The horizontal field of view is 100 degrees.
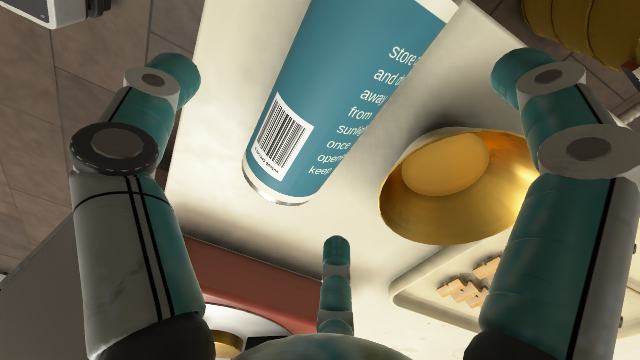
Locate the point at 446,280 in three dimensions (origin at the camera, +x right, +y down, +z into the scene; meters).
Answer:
(0.172, 0.137, 0.367)

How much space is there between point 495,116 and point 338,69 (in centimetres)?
15.1

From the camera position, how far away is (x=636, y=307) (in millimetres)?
380

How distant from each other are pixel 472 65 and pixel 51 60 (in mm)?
1367

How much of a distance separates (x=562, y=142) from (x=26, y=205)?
2269 millimetres

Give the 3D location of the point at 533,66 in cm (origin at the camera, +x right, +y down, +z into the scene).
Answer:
(6.9, -3.7, 8.8)

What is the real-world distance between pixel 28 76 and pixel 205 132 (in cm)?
130.5

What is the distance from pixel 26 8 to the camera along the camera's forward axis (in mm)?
631

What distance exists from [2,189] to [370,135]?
2.140 m

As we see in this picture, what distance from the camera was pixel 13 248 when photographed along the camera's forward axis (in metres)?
1.857

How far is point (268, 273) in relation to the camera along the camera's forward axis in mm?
344

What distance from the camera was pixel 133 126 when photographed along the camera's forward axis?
0.073 m

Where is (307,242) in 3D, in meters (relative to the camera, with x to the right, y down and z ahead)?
(-0.016, 0.078, 0.339)

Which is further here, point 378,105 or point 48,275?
point 48,275

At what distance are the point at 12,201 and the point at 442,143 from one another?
224.5cm

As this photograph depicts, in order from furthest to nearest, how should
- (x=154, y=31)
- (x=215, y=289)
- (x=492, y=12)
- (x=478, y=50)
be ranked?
(x=154, y=31) > (x=492, y=12) > (x=215, y=289) > (x=478, y=50)

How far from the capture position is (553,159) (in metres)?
0.062

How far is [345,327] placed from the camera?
4.88 inches

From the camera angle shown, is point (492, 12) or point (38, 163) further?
point (38, 163)

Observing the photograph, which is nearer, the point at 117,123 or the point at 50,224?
the point at 117,123

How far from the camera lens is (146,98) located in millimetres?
82

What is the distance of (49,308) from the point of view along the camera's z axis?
2.214ft

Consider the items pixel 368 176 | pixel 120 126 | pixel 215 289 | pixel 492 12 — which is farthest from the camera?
pixel 492 12
